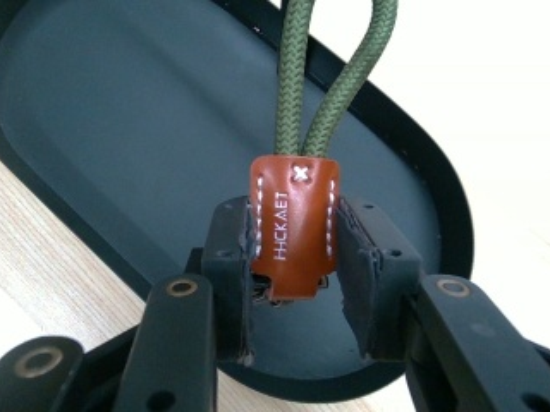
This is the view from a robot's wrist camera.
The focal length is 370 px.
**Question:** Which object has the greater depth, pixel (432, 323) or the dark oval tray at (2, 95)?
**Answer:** The dark oval tray at (2, 95).

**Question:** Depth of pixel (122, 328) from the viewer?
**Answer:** 19.3 cm.

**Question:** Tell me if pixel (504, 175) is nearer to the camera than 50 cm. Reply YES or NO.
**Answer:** YES.

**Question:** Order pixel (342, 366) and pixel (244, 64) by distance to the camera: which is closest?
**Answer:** Pixel (342, 366).

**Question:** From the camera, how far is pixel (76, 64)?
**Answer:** 21.8 cm.

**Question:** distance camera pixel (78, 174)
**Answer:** 20.6 cm.

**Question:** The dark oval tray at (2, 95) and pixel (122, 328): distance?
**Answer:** 15.4 cm.

